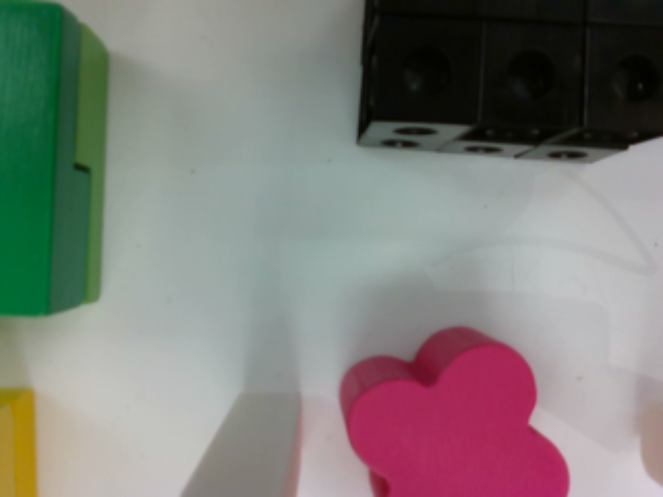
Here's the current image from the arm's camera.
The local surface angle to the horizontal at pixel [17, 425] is 89°.
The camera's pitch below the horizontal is 87°.
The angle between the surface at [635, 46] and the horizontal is 4°.
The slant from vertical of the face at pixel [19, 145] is 89°.
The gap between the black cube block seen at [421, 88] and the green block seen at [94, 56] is 5.8 cm.
